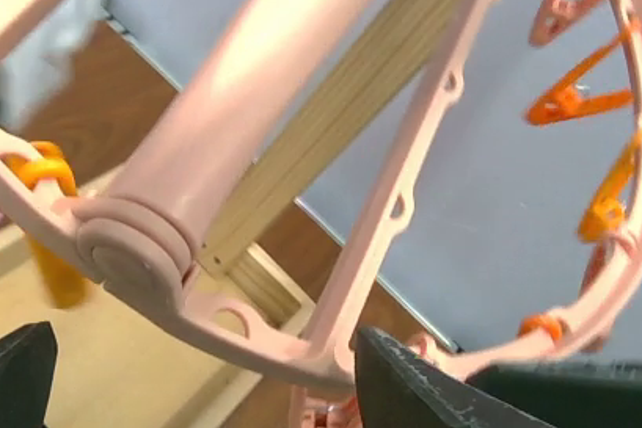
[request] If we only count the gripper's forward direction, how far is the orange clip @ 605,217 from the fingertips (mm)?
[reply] ~100 mm
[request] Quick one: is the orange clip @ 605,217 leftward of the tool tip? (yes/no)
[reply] no
